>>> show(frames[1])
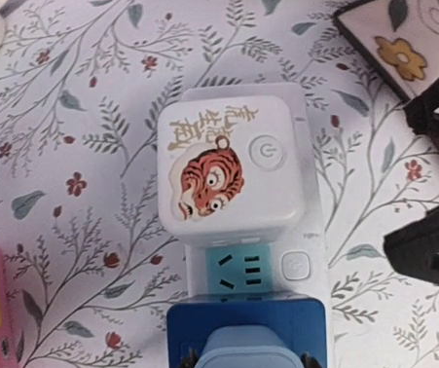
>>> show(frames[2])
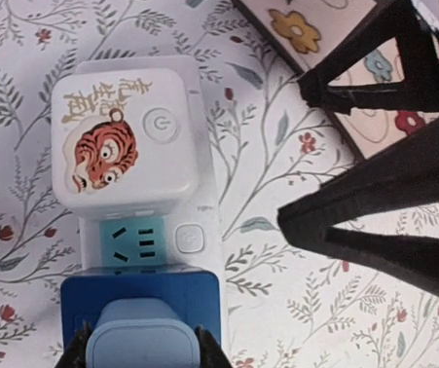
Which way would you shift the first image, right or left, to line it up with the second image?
left
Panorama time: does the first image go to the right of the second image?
no
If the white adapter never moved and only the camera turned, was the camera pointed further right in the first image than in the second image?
no
